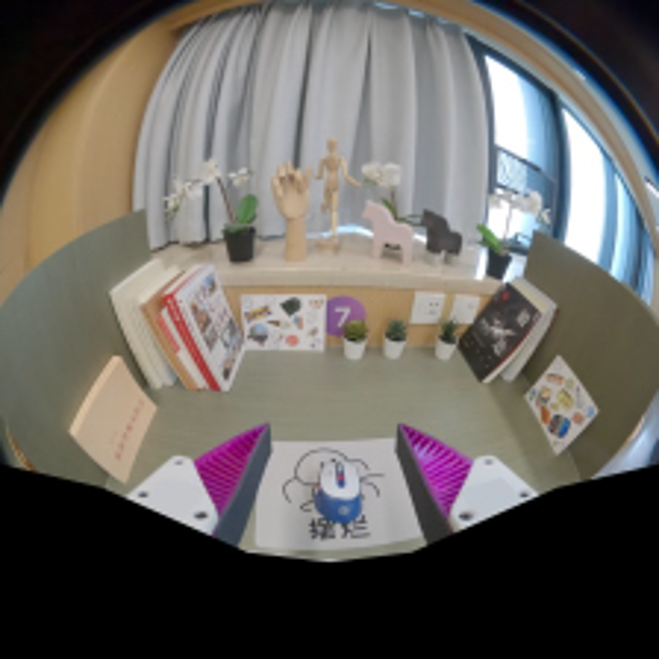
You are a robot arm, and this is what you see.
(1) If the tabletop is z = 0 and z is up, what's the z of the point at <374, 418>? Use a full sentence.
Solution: Relative to the tabletop, the height of the point at <374, 418> is 0.0 cm.
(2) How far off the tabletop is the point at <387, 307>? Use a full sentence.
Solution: Measured up from the tabletop, the point at <387, 307> is at 11.8 cm.
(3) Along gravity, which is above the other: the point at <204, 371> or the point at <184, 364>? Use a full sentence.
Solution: Of the point at <204, 371> and the point at <184, 364>, the point at <184, 364> is higher.
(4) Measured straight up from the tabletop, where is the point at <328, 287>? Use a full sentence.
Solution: Relative to the tabletop, the height of the point at <328, 287> is 16.8 cm.
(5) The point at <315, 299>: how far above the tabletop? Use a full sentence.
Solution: The point at <315, 299> is 13.6 cm above the tabletop.
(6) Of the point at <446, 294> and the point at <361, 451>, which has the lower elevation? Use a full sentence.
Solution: The one that's lower is the point at <361, 451>.
